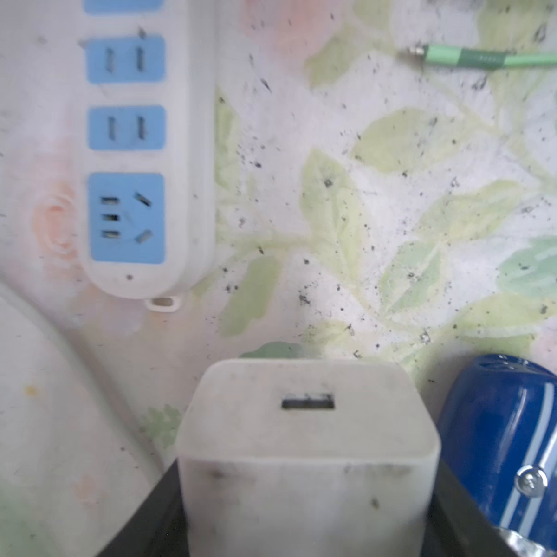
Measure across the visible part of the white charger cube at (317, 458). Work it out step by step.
Real size ≈ 5.5 cm
Opposite edges: (178, 458), (438, 458)
Apparent size = 438 − 178 = 260 px
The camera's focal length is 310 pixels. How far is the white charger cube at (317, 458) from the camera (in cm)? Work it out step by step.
Distance from the camera = focal length × real size / apparent size = 310 × 5.5 / 260 = 6.6 cm
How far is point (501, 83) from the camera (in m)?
0.133
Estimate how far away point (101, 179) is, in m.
0.133
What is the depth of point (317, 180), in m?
0.149
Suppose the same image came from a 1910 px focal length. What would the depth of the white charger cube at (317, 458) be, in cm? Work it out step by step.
Distance from the camera = focal length × real size / apparent size = 1910 × 5.5 / 260 = 40.4 cm
